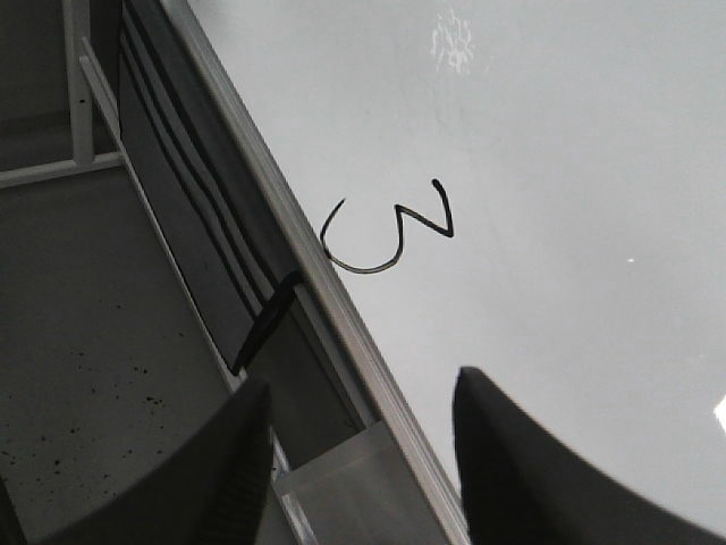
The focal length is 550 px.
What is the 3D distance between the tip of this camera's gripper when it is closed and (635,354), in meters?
0.221

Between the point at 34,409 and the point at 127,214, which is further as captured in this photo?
the point at 127,214

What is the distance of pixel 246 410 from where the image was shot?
0.095m

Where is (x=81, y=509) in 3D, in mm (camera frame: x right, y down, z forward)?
(-488, 422, 953)

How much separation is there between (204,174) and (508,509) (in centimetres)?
53.1

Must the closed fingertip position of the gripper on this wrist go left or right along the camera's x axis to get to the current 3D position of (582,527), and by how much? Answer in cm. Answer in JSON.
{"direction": "right", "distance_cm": 2.4}

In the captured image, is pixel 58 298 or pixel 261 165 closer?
pixel 261 165

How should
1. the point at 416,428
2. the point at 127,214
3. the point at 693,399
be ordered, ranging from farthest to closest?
1. the point at 127,214
2. the point at 416,428
3. the point at 693,399

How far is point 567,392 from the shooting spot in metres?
0.304

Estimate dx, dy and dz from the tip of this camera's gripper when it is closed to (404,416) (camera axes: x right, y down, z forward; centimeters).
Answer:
(2.2, 6.5, 22.8)

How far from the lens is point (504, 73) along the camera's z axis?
1.066ft

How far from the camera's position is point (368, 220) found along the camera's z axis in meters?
0.362

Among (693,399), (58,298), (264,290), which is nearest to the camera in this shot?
(693,399)

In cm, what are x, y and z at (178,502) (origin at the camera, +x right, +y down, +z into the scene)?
(-2.4, 3.0, 7.0)

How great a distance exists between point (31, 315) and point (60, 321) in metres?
0.054

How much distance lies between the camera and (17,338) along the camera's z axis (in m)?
1.060

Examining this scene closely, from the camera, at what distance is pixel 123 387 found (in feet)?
3.546

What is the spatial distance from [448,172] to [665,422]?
0.583 feet

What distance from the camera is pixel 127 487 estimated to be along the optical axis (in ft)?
3.285

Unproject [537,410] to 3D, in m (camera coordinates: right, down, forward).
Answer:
(0.094, 0.083, 0.311)

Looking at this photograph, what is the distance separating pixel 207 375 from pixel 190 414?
85 mm

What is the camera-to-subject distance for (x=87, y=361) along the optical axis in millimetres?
1084

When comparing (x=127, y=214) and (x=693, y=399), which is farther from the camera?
(x=127, y=214)

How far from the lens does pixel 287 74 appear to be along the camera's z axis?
1.286 feet

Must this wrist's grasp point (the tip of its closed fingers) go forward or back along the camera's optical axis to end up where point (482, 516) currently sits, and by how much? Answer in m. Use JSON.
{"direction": "back", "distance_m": 0.021}

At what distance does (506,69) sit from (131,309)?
1.033 meters

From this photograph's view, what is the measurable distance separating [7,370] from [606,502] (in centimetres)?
119.3
